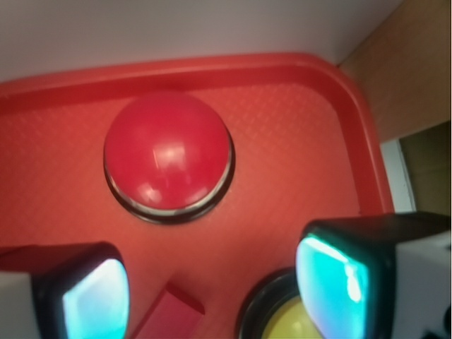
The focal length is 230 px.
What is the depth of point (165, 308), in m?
0.134
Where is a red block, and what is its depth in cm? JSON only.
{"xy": [173, 317], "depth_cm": 13.5}
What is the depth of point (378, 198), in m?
0.162
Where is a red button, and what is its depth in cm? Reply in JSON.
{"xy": [170, 150], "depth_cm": 12.6}
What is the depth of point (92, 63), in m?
0.152
